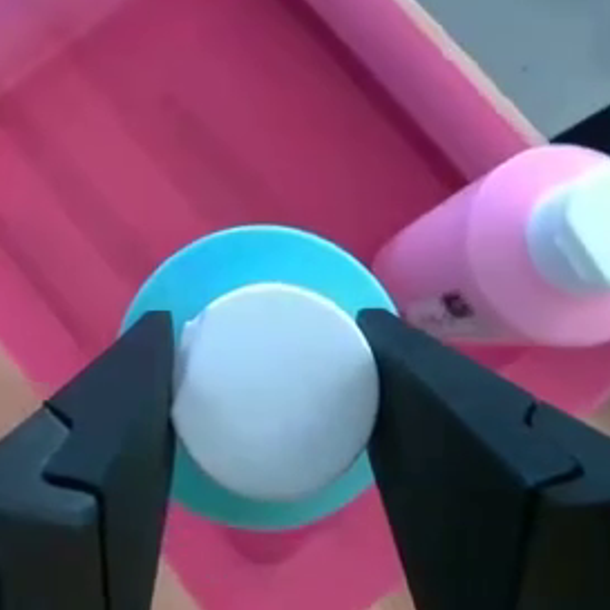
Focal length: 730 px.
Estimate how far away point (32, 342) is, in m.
0.278
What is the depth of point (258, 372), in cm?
9.0
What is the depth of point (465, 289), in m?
0.196
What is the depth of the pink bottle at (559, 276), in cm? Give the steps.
Physical size: about 4.9 cm
Opposite edges: (490, 172), (604, 344)
Size in the image = sqrt((604 - 490)^2 + (344 - 172)^2) = 206 px
Distance from the camera = focal length * physical size / size in the image = 730 * 4.9 / 206 = 17.4 cm
